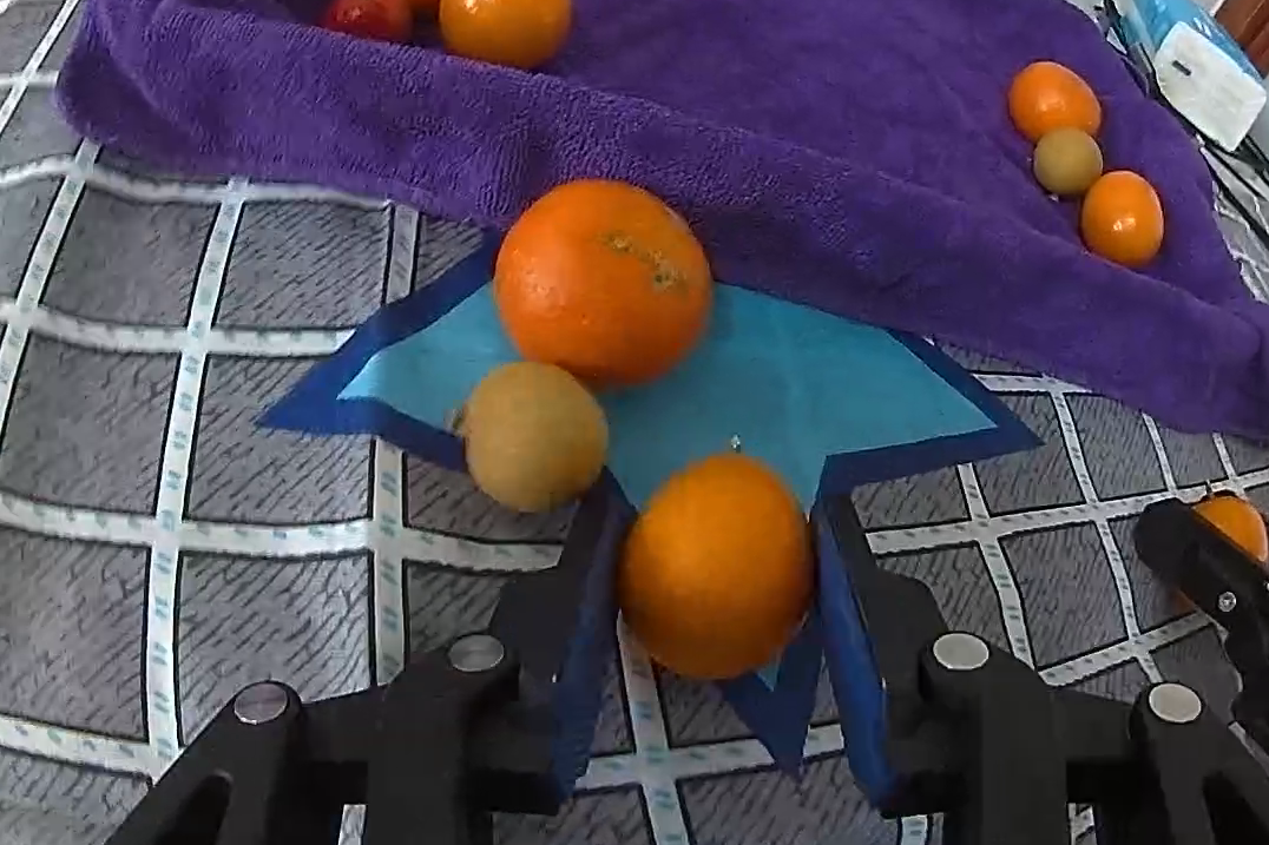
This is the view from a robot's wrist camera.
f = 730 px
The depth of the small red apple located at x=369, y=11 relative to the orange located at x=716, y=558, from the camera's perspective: farther.
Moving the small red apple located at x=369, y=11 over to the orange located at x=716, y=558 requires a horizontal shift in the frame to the right.
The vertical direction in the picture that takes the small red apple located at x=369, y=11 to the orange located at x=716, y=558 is down.
